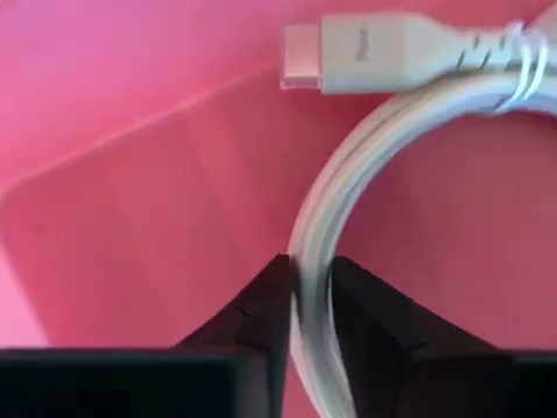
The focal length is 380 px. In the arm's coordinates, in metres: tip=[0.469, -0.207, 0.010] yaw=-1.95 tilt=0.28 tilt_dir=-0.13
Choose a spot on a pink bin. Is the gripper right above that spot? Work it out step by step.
Pink bin: pixel (105, 199)
Spot straight below the gripper: (313, 270)
Offset right in the image: about -0.070 m
Offset up in the image: about 0.019 m
Image right, in the arm's axes = (cos(yaw), sin(yaw)) = (cos(-1.95), sin(-1.95)) = (-0.370, -0.929)
Image up, in the arm's axes = (-sin(yaw), cos(yaw)) = (0.929, -0.370)
Move = offset right * image right + offset up * image up = -0.070 * (-0.370, -0.929) + 0.019 * (0.929, -0.370) = (0.044, 0.058) m
New position = tip + move = (0.469, -0.207) + (0.044, 0.058) = (0.513, -0.149) m
Length of the move = sqrt(0.044^2 + 0.058^2) = 0.073 m
Lined up (within 0.02 m)? 0.073 >= 0.02, so no
